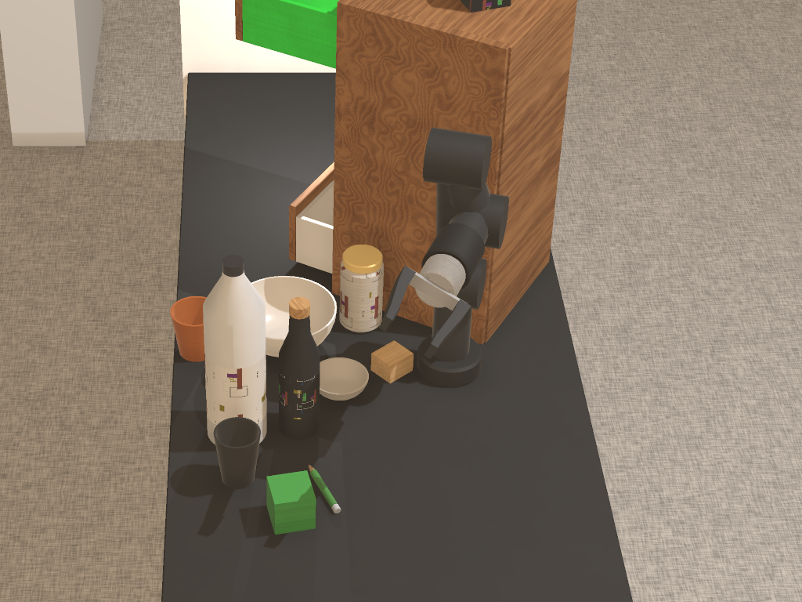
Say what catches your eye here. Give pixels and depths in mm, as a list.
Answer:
- cup (237, 451): 2509 mm

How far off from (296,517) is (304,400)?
199 mm

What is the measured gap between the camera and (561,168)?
4.511m

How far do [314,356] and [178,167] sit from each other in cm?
196.5

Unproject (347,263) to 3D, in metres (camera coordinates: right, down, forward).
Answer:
(-0.084, -0.058, 2.790)

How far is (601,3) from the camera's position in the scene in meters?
5.227

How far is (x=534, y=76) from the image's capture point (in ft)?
8.750

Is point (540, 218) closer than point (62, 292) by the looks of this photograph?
Yes

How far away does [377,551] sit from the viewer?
8.126 feet

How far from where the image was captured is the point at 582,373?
152.22 inches

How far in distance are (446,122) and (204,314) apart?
1.522 feet

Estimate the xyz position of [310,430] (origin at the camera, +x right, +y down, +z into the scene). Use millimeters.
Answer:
(-134, 192, 2652)

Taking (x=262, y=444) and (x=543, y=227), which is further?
(x=543, y=227)

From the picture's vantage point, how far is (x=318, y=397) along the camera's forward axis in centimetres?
263.1

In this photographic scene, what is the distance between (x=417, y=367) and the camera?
279.0cm

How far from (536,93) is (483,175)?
0.262 m

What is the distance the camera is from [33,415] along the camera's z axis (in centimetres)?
369.0

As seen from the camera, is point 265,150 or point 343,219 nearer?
point 343,219
